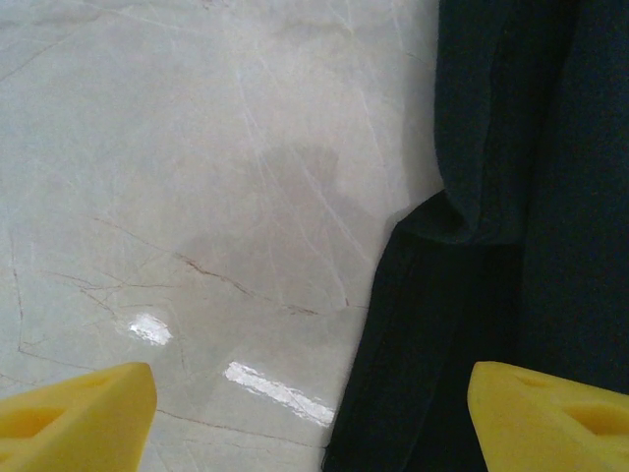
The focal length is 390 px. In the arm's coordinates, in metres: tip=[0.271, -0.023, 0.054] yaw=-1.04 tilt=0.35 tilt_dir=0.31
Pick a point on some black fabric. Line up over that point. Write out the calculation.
Black fabric: at (507, 269)
Going straight down, the gripper lands at: (301, 329)
Error right in the image ~ 0.069 m
Error up in the image ~ 0.021 m
Image right, in the arm's axes = (cos(yaw), sin(yaw)) = (cos(-1.04), sin(-1.04)) = (0.506, -0.862)
Image up, in the arm's axes = (-sin(yaw), cos(yaw)) = (0.862, 0.506)
Move = error right * image right + error up * image up = 0.069 * (0.506, -0.862) + 0.021 * (0.862, 0.506) = (0.053, -0.049) m
Target = tip + move = (0.271, -0.023) + (0.053, -0.049) = (0.324, -0.072) m
Distance to move = sqrt(0.053**2 + (-0.049)**2) = 0.072 m
Lined up already (within 0.02 m)? 0.072 >= 0.02, so no
